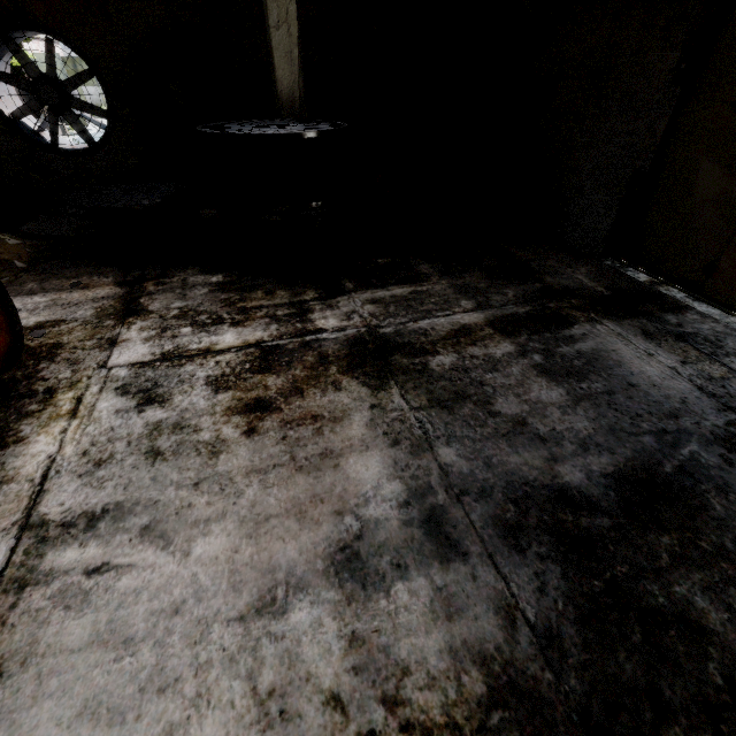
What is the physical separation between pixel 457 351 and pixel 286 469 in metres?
2.18

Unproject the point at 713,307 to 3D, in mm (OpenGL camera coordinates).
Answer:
(4395, 768, -4680)

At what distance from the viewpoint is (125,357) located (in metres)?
3.89

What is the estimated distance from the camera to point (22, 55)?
7070 mm

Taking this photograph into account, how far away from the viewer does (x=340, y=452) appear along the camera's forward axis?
289 centimetres

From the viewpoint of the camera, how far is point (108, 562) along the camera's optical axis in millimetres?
2240

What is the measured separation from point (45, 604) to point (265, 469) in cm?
137

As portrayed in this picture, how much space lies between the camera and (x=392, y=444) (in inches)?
116

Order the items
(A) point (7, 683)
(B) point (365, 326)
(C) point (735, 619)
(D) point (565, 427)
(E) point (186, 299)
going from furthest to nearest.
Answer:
(E) point (186, 299)
(B) point (365, 326)
(D) point (565, 427)
(C) point (735, 619)
(A) point (7, 683)

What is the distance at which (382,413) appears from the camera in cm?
323

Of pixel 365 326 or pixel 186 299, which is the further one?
pixel 186 299

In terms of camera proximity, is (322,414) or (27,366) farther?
(27,366)

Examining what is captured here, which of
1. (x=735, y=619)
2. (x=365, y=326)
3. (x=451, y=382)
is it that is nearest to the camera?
(x=735, y=619)

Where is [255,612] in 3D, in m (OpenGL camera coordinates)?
(-0.62, -1.35, -2.03)

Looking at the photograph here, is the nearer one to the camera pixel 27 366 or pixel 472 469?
pixel 472 469

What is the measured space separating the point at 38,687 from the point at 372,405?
8.34 ft

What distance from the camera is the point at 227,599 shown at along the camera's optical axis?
2080 millimetres

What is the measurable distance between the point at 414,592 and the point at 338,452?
112 cm

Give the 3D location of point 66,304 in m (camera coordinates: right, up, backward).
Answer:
(-3.94, 0.83, -4.80)

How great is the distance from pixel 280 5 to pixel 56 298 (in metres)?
5.28

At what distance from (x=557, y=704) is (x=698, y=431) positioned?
98.6 inches

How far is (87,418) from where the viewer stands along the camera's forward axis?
3195 millimetres

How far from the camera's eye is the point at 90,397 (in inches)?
134
